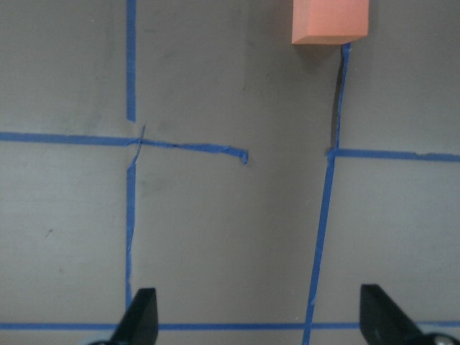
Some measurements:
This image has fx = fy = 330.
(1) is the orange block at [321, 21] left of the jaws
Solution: No
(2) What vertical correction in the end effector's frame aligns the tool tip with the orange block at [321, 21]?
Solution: Up by 7.2 inches
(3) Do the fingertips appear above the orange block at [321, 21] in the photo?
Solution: No
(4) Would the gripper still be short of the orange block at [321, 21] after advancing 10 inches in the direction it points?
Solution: No
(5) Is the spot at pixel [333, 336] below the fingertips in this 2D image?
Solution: Yes
